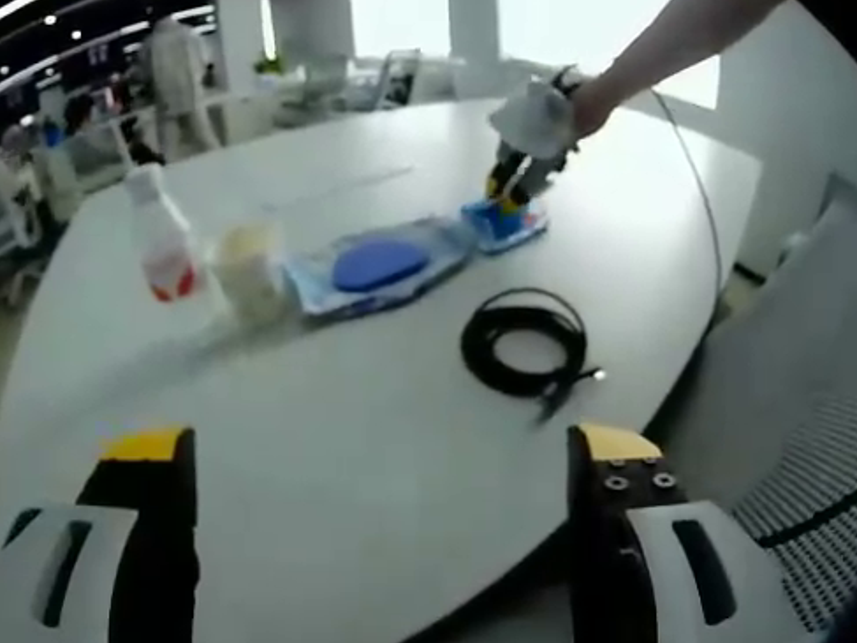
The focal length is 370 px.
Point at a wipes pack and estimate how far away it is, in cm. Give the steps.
Location: (372, 268)
Opposite edges: (295, 289), (474, 247)
Size in the image = √((474 - 295)² + (289 - 247)²) = 184 px
True size ≈ 20.3 cm
Depth = focal length × true size / size in the image = 370 × 20.3 / 184 = 40.8 cm
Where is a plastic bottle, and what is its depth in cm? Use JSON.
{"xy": [164, 249], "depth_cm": 27.0}
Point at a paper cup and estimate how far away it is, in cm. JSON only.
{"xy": [250, 272], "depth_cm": 31.3}
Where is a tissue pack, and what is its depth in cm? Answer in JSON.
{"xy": [507, 222], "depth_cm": 46.2}
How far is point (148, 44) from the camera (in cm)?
187.7
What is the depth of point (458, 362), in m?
0.301
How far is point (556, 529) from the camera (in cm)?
17.1
